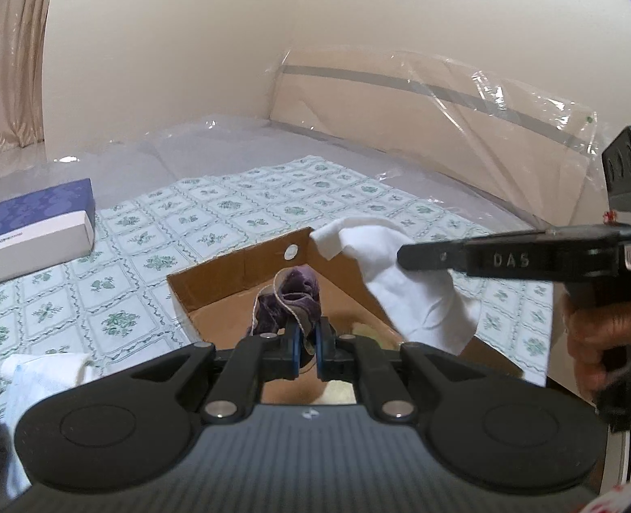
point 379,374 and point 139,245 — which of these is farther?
point 139,245

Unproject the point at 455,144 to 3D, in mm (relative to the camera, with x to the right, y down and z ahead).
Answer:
(532, -417, 1004)

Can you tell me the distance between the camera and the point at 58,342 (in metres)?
0.26

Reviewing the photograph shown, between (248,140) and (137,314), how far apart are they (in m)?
0.92

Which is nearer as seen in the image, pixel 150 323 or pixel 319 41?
pixel 150 323

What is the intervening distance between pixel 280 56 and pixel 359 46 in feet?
1.65

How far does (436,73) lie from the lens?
3.179 feet

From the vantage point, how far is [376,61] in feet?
3.65

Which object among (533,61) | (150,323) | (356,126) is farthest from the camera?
(356,126)

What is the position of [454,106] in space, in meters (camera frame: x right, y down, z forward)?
(0.532, -0.563, 0.962)

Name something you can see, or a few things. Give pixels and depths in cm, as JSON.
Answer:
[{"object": "purple velvet cloth", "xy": [289, 302], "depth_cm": 13.8}, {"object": "open cardboard box", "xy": [237, 268], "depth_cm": 36.4}, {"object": "plastic-wrapped headboard", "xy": [439, 126], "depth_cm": 102.3}, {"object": "white cloth", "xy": [407, 288], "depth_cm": 20.2}]

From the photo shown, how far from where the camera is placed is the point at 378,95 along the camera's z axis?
1.15 m

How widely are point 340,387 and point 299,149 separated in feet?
3.13

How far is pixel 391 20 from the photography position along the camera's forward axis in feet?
3.35

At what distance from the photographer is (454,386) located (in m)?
0.07

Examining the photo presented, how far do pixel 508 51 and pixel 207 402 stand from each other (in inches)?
51.19

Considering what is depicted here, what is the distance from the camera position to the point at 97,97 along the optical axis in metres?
0.86

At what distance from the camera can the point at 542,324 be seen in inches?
16.36
